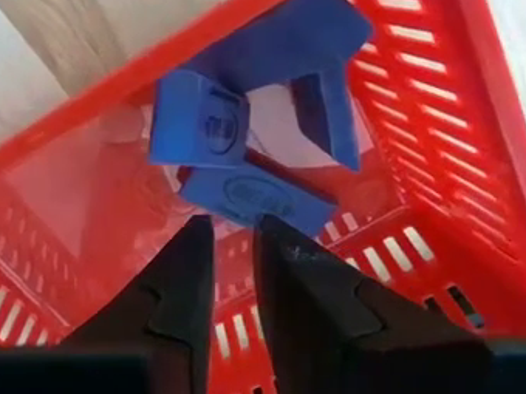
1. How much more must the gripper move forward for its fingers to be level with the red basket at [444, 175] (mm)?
7 mm
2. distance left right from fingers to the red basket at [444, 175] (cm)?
right 4.5 cm
